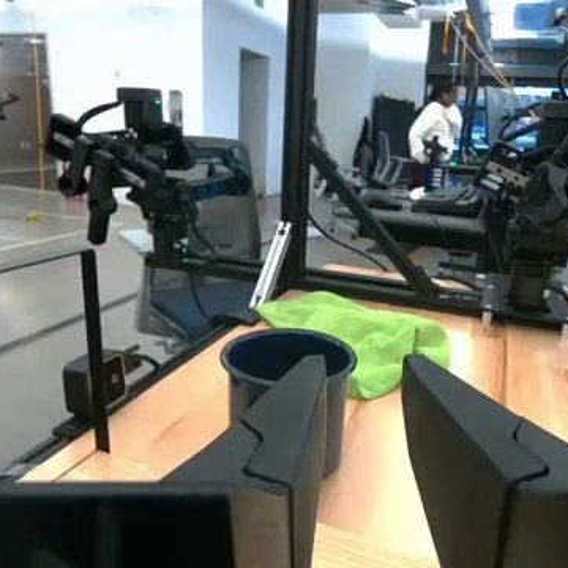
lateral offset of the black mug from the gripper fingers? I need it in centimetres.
6.1 cm left.

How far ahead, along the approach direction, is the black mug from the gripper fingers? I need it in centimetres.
27.9 cm.

